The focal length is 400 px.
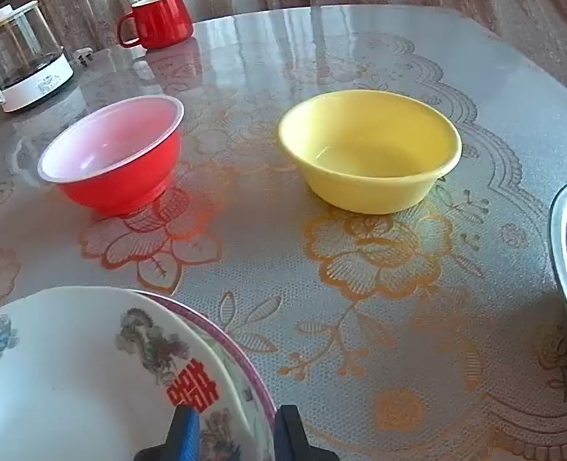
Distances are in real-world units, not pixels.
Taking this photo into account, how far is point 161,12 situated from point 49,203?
0.396m

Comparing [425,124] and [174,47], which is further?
[174,47]

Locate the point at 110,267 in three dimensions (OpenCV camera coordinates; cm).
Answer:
(-11.2, 2.1, 23.8)

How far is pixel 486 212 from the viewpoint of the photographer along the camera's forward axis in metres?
0.241

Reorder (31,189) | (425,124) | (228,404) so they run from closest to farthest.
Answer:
1. (228,404)
2. (425,124)
3. (31,189)

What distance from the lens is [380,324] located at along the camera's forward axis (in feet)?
0.623

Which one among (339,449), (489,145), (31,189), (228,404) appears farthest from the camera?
(31,189)

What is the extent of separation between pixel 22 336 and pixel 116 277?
2.98 inches

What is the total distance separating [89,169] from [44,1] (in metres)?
1.744

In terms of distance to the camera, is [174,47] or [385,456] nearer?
[385,456]

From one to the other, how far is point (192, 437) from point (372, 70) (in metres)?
0.415

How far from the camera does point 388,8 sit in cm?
63.5

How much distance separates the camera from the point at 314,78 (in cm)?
40.5

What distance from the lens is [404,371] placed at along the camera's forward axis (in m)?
0.171

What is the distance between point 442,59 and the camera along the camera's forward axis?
1.434 feet

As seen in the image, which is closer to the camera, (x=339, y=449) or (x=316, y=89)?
(x=339, y=449)

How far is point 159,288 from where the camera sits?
0.220 metres

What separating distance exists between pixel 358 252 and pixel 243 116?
0.634ft

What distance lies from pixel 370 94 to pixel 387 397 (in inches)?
8.23

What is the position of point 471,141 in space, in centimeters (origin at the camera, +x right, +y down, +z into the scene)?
(15.7, -8.0, 30.1)

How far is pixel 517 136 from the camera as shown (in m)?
0.308

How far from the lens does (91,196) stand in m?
0.242

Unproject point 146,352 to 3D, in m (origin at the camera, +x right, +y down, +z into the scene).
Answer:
(-0.058, 0.051, 0.155)
